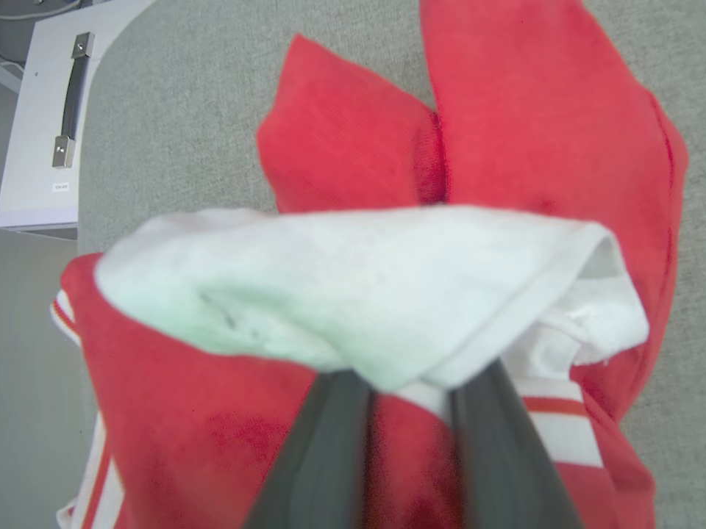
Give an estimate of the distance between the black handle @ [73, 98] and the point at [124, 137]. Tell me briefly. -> Looks like 0.411 meters.
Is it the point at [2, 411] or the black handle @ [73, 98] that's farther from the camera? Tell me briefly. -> Looks like the point at [2, 411].
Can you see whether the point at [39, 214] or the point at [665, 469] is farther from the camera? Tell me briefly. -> The farther one is the point at [39, 214].
